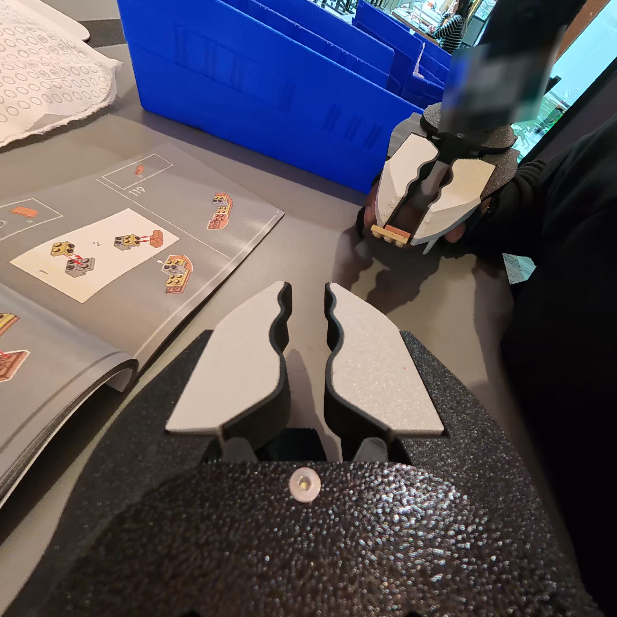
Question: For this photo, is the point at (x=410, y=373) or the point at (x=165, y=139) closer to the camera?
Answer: point at (x=410, y=373)

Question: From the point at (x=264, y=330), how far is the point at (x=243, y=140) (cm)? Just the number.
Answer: 27.2

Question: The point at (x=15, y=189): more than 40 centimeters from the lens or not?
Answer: no

